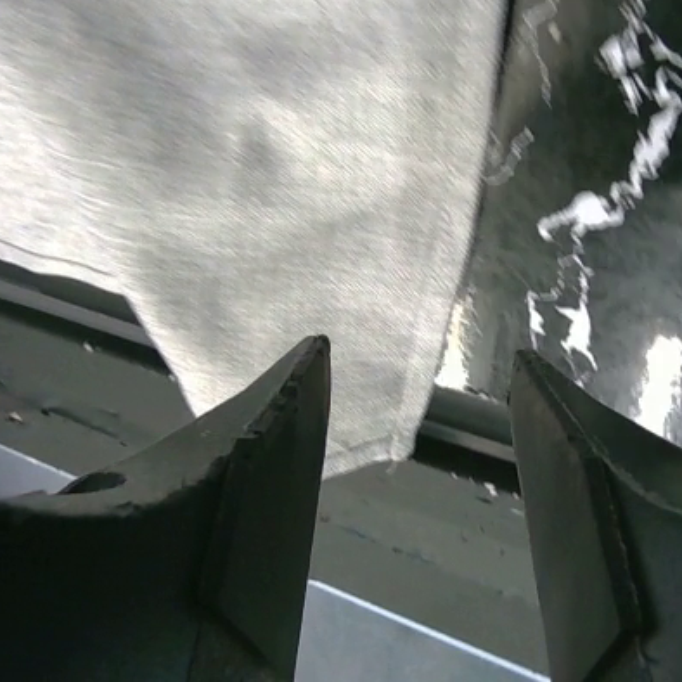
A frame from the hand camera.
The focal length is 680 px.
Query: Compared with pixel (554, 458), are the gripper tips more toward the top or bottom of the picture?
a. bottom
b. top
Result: b
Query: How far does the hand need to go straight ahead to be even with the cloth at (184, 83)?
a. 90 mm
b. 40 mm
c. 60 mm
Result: a
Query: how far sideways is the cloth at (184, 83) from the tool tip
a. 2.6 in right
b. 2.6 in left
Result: b
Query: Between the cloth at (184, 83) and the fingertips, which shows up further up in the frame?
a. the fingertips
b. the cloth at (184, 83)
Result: b
